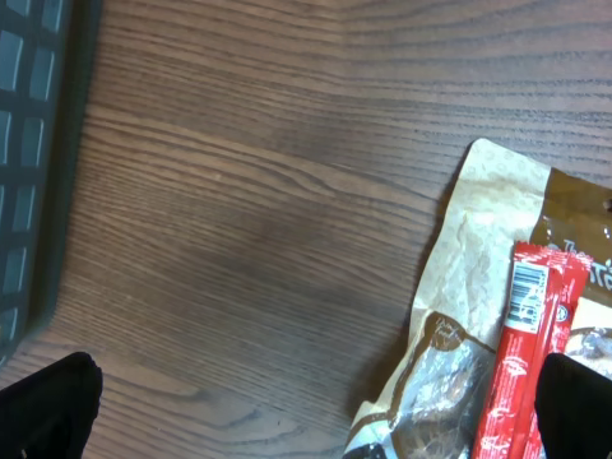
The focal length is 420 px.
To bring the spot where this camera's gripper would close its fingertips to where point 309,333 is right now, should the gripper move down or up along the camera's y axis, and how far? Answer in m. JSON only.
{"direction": "down", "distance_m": 0.031}

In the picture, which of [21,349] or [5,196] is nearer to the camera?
[5,196]

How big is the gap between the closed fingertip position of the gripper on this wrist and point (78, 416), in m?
0.050

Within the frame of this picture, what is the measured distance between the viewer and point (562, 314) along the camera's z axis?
0.648 feet

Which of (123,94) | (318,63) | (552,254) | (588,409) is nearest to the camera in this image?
(588,409)

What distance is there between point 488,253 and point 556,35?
4.89 inches

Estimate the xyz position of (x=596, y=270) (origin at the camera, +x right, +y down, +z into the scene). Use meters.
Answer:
(0.145, 0.021, 0.202)

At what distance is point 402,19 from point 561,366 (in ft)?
0.699

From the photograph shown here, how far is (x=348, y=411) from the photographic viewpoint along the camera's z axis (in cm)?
25.7

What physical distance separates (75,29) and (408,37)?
0.194 meters

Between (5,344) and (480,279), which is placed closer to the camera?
(480,279)

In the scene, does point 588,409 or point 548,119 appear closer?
point 588,409

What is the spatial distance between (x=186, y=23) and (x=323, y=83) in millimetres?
95

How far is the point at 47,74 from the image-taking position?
0.222m

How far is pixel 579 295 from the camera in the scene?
0.196 meters

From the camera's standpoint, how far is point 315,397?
26.0 cm

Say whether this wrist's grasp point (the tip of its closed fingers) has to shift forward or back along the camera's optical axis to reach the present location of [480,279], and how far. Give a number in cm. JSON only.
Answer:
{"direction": "forward", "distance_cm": 12.2}

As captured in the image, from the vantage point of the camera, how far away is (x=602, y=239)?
20.8 centimetres

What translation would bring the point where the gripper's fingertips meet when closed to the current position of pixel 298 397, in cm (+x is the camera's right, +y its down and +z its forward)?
(-0.5, 7.3, 16.7)

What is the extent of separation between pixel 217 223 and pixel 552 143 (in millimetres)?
201

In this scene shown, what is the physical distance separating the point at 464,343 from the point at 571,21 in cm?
18.3

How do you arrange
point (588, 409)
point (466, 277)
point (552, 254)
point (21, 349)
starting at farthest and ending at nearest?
point (21, 349), point (466, 277), point (552, 254), point (588, 409)

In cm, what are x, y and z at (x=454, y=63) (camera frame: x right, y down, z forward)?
(8.4, -9.4, 23.1)

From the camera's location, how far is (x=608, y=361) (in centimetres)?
21.1

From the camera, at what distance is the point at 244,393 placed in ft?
0.884

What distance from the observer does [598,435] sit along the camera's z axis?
0.222ft

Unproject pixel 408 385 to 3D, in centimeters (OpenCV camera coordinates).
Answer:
(5.8, 8.8, 23.1)
